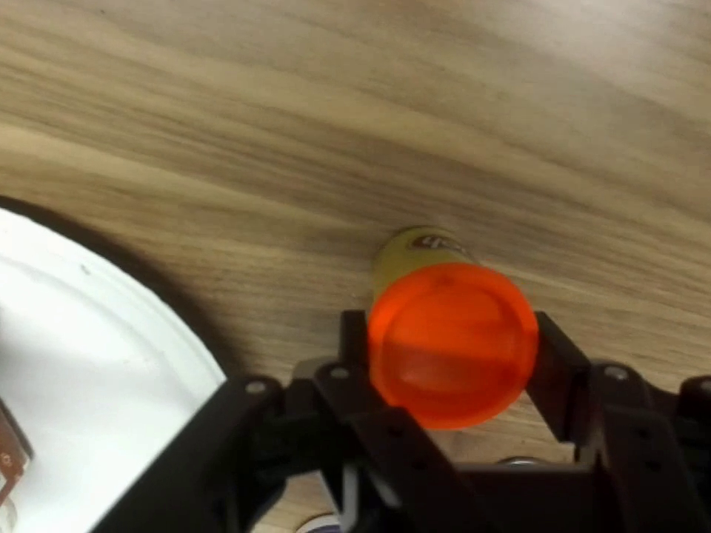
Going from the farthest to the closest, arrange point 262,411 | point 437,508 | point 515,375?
point 515,375 > point 262,411 > point 437,508

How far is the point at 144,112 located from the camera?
17.9cm

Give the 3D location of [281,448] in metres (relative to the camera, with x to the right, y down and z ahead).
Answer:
(-0.016, 0.039, 0.114)

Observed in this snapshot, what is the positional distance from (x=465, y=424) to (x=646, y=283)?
103 mm

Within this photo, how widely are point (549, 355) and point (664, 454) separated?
0.054m

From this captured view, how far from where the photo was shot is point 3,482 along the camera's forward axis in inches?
8.37

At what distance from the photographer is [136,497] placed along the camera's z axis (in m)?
0.086

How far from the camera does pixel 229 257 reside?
20.0cm

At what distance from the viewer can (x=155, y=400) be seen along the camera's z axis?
0.222 m

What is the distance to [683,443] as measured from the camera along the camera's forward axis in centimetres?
11.5

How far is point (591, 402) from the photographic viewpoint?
4.51 inches

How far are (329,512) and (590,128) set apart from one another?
0.656 ft

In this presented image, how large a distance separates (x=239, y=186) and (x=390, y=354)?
0.268 ft

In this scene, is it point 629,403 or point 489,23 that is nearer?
point 629,403

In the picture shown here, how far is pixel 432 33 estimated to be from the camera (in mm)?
172

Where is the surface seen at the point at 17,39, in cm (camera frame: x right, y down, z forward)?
(-10.5, -7.1, 16.8)

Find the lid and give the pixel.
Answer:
(453,343)

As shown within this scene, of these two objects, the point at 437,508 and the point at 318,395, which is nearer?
the point at 437,508
